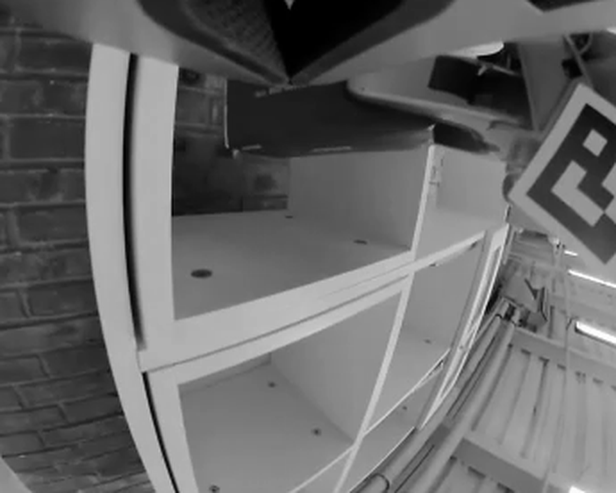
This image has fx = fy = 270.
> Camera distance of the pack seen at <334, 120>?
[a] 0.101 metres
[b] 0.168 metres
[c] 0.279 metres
[b]
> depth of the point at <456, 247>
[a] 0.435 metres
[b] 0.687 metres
[a]
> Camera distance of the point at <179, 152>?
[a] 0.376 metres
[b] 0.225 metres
[a]
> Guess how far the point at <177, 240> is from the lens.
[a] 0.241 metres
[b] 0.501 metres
[a]
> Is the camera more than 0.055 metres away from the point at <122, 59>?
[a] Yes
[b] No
[a]
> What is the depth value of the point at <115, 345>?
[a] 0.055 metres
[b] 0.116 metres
[b]
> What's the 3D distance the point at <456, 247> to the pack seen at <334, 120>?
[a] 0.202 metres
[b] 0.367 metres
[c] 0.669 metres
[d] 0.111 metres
[b]
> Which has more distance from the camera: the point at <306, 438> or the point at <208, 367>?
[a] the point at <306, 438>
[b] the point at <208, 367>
[a]
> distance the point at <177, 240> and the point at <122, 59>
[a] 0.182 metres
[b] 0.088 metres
[a]
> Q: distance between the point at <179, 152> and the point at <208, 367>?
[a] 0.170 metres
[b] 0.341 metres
[b]
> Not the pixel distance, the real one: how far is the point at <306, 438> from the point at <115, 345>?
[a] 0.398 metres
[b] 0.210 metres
[a]
